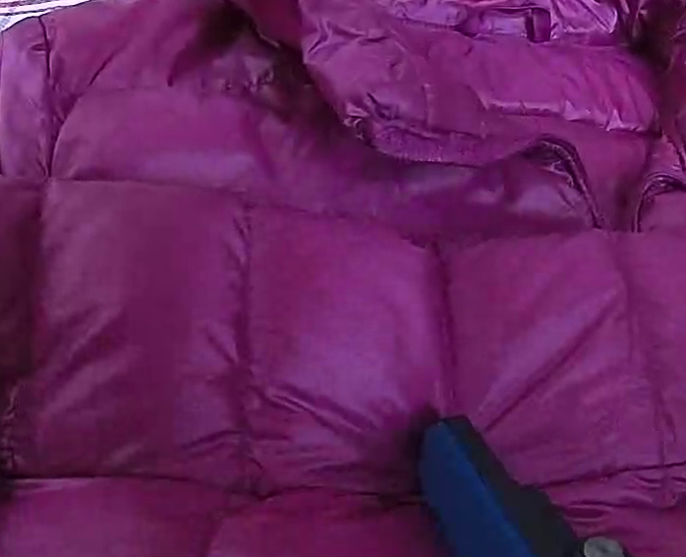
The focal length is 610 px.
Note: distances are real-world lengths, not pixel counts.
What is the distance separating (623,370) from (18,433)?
0.423ft

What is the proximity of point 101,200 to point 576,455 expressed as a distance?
4.54 inches

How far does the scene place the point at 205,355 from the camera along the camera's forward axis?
0.365ft

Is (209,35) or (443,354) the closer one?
(443,354)

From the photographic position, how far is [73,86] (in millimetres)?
151

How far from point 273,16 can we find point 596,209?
0.107 meters

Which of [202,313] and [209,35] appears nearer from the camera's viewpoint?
[202,313]

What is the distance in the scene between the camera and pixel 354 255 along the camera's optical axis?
13.1 cm

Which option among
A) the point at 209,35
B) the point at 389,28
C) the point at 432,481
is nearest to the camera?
the point at 432,481

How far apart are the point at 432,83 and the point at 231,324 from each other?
0.072 meters

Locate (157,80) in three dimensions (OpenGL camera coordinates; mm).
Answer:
(-51, 56, -158)

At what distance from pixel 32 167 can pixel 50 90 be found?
0.092ft

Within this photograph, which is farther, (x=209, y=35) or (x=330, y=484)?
(x=209, y=35)

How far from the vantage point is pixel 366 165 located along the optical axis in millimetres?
153

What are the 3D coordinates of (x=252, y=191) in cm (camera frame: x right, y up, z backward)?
(-2.2, 2.1, -14.3)

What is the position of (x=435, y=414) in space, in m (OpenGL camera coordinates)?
(0.019, -0.027, -0.119)

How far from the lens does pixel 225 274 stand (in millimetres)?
120

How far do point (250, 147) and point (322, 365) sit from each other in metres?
0.063

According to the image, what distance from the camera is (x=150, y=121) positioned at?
149 millimetres

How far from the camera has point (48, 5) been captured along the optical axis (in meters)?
0.242

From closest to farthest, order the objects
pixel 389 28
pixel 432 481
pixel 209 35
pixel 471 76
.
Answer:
pixel 432 481, pixel 389 28, pixel 209 35, pixel 471 76

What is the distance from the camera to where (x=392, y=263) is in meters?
0.133

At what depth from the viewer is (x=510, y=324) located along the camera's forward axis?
0.426 ft
